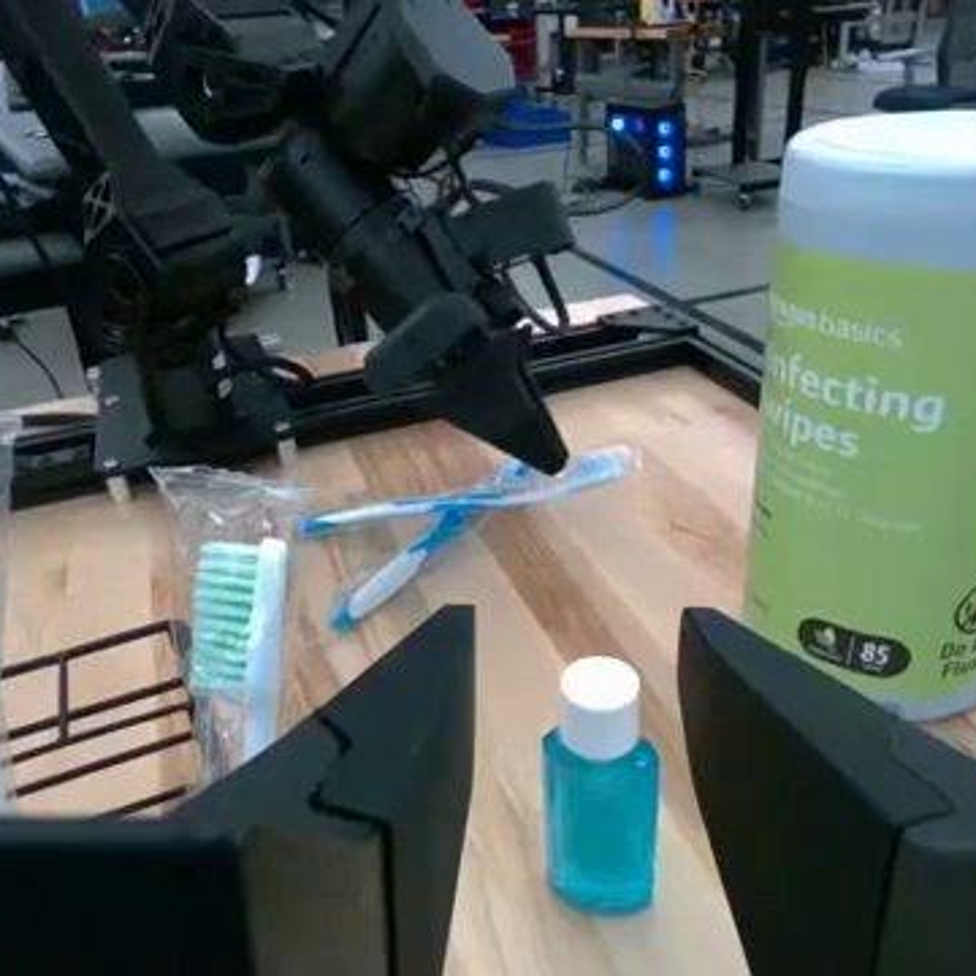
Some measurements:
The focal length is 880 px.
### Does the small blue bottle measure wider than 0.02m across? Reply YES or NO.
YES

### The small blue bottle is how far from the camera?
approx. 0.253m

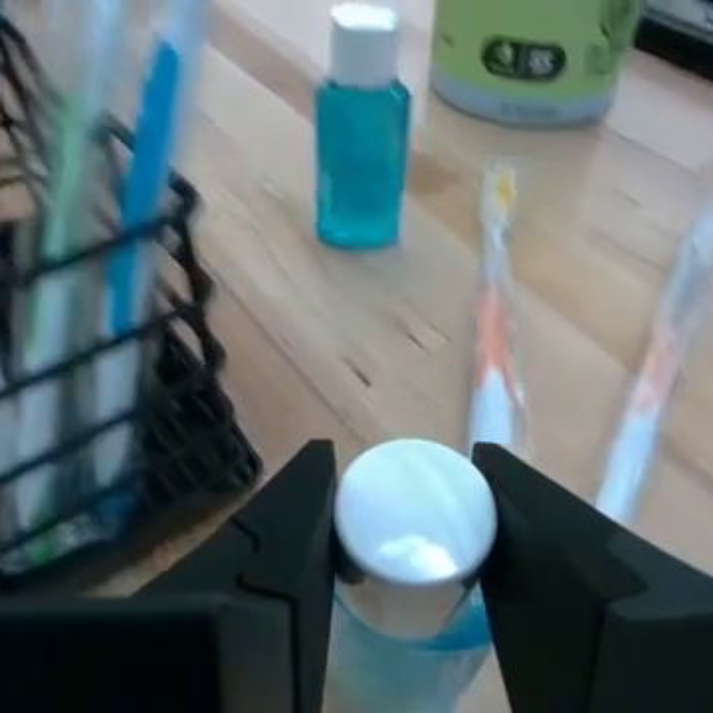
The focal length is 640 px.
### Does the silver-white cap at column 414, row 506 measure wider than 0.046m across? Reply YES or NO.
NO

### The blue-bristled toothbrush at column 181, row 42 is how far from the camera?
approx. 0.111m

